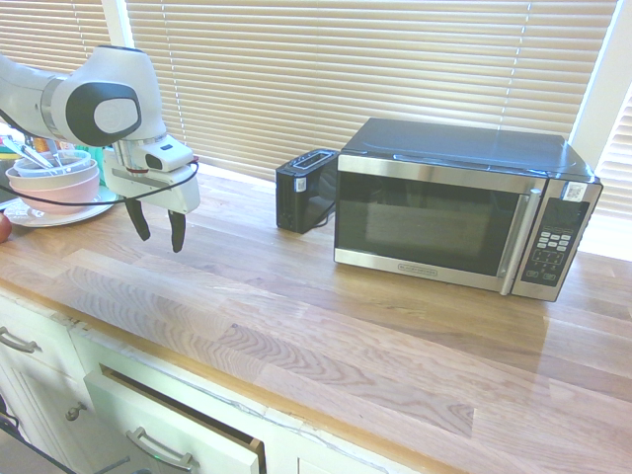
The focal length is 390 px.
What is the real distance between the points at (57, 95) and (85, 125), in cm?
4.9
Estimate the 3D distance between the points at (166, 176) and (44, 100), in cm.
18.3
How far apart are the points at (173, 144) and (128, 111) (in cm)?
10.5
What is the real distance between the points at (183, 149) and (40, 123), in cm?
19.3
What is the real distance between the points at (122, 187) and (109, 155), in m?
0.06
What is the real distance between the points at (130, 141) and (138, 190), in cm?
10.5
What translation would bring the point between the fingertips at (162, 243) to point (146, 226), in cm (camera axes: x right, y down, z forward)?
-3.3, -3.3, 0.6
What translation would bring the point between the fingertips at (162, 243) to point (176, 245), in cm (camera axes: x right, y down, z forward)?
4.0, 0.3, -3.6
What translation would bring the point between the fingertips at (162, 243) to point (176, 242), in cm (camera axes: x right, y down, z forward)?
4.1, -0.2, -4.0
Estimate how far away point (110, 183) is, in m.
0.72
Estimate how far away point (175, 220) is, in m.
0.69
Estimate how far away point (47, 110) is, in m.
0.51
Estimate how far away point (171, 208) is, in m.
0.68
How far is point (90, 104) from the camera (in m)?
0.51
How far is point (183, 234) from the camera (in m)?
0.73
